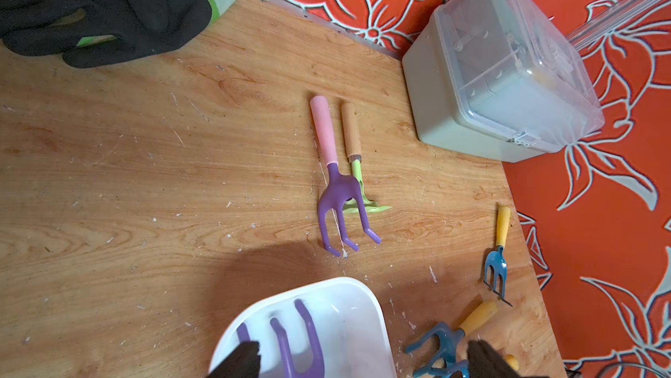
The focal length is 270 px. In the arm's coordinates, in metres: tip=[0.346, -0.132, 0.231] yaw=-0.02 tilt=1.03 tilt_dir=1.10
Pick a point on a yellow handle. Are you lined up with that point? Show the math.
Yellow handle: at (487, 309)
Where the gripper would land if lowered vertically: (229, 335)
Error right in the image ≈ 0.407 m
Error up in the image ≈ 0.032 m
Image right, in the arm's axes = (cos(yaw), sin(yaw)) = (cos(-0.02), sin(-0.02)) = (1.000, -0.020)
Image up, in the arm's axes = (-sin(yaw), cos(yaw)) = (0.020, 1.000)
Move = error right × image right + error up × image up = 0.407 × (1.000, -0.020) + 0.032 × (0.020, 1.000) = (0.408, 0.024) m
Target = tip + move = (0.346, -0.132) + (0.408, 0.024) = (0.754, -0.108) m
Distance to move = √(0.408² + 0.024²) = 0.409 m
Lined up (within 0.02 m)? 0.409 ≥ 0.02, so no
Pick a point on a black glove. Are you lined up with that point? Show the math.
Black glove: at (146, 12)
Where the gripper would land if lowered vertically: (229, 335)
Error right in the image ≈ -0.137 m
Error up in the image ≈ 0.281 m
Image right, in the arm's axes = (cos(yaw), sin(yaw)) = (cos(-0.02), sin(-0.02)) = (1.000, -0.020)
Image up, in the arm's axes = (-sin(yaw), cos(yaw)) = (0.020, 1.000)
Move = error right × image right + error up × image up = -0.137 × (1.000, -0.020) + 0.281 × (0.020, 1.000) = (-0.131, 0.284) m
Target = tip + move = (0.346, -0.132) + (-0.131, 0.284) = (0.215, 0.152) m
Distance to move = √((-0.131)² + 0.284²) = 0.313 m
Lined up (within 0.02 m)? 0.313 ≥ 0.02, so no
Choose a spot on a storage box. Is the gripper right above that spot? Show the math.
Storage box: at (502, 94)
Where the gripper would land if lowered vertically: (229, 335)
Error right in the image ≈ 0.301 m
Error up in the image ≈ 0.314 m
Image right, in the arm's axes = (cos(yaw), sin(yaw)) = (cos(-0.02), sin(-0.02)) = (1.000, -0.020)
Image up, in the arm's axes = (-sin(yaw), cos(yaw)) = (0.020, 1.000)
Move = error right × image right + error up × image up = 0.301 × (1.000, -0.020) + 0.314 × (0.020, 1.000) = (0.307, 0.308) m
Target = tip + move = (0.346, -0.132) + (0.307, 0.308) = (0.653, 0.176) m
Distance to move = √(0.307² + 0.308²) = 0.435 m
Lined up (within 0.02 m)? 0.435 ≥ 0.02, so no
